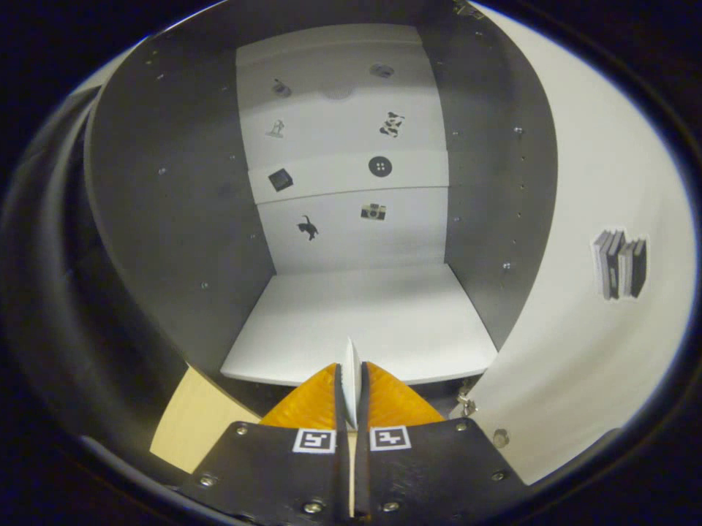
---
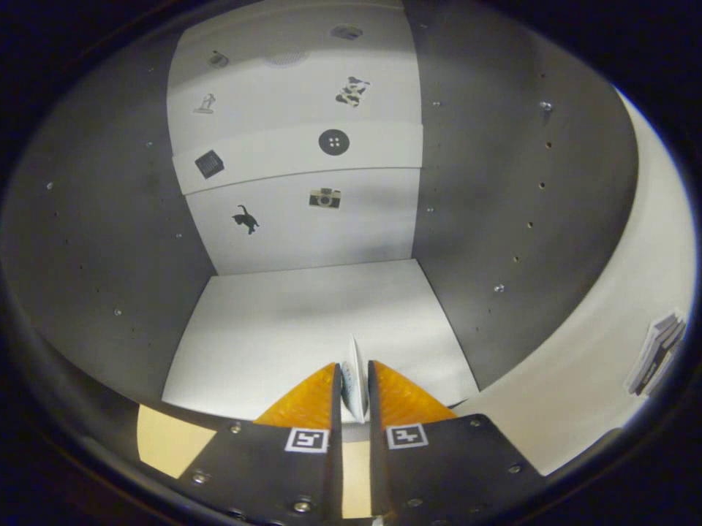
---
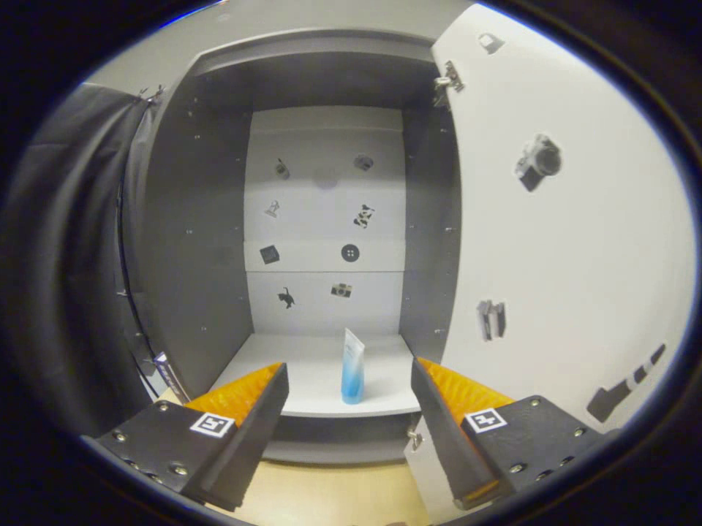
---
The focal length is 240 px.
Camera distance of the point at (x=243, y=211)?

around 0.464 m

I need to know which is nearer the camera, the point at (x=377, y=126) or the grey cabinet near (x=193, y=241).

the grey cabinet near (x=193, y=241)

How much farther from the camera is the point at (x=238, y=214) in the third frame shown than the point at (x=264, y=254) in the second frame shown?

0.077 m

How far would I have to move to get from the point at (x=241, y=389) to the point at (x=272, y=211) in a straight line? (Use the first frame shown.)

around 0.344 m

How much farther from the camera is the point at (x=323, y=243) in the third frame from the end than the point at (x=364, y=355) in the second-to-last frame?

0.214 m

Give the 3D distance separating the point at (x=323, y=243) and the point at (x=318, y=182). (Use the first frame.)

around 0.128 m

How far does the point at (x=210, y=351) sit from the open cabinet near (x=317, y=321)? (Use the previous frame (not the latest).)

around 0.136 m

